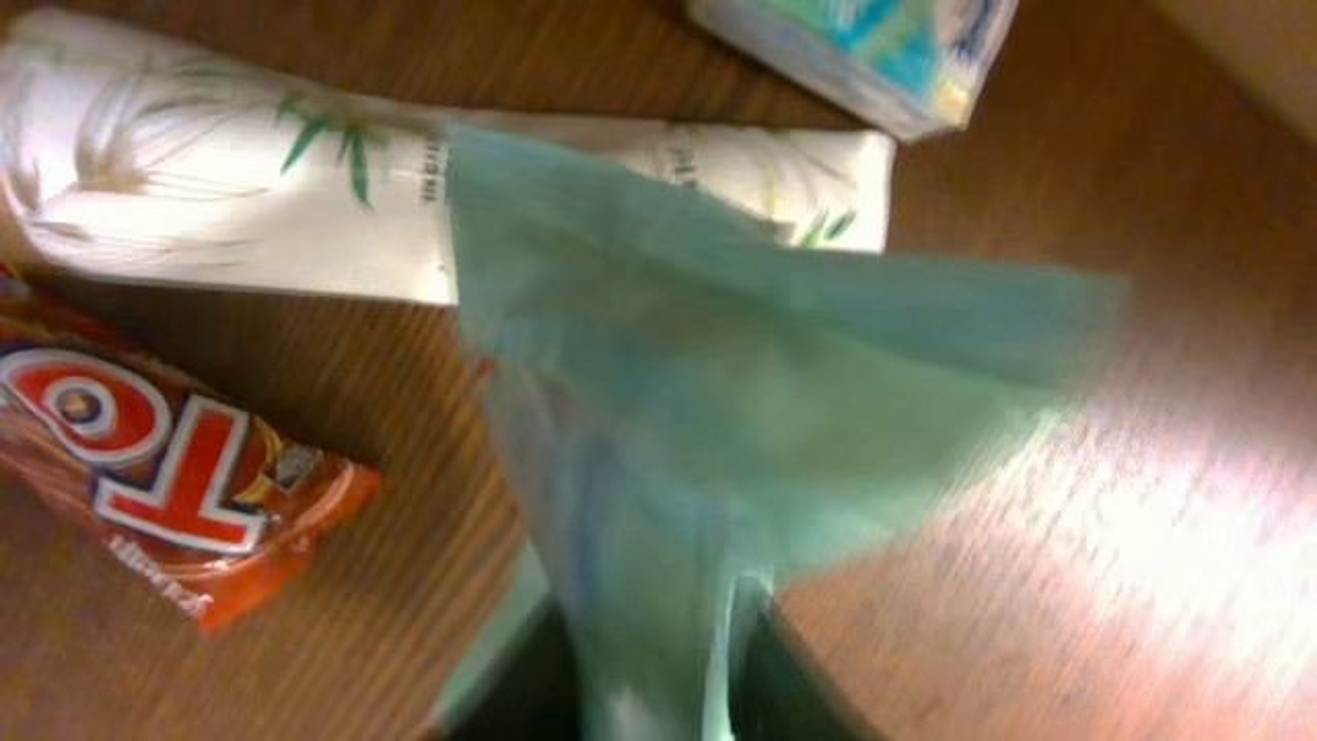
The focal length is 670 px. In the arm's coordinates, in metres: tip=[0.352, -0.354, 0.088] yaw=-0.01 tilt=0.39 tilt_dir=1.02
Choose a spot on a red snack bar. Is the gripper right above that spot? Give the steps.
Red snack bar: at (208, 501)
Where the gripper would land: (583, 458)
Error right in the image ≈ -0.090 m
Error up in the image ≈ -0.003 m
Image right, in the arm's axes = (cos(yaw), sin(yaw)) = (cos(-0.01), sin(-0.01)) = (1.000, -0.010)
Image up, in the arm's axes = (-sin(yaw), cos(yaw)) = (0.010, 1.000)
Move = error right × image right + error up × image up = -0.090 × (1.000, -0.010) + (-0.003) × (0.010, 1.000) = (-0.090, -0.002) m
Goal = tip + move = (0.352, -0.354) + (-0.090, -0.002) = (0.262, -0.356) m
Length of the move = √((-0.090)² + (-0.002)²) = 0.090 m
Lined up (within 0.02 m)? 0.090 ≥ 0.02, so no
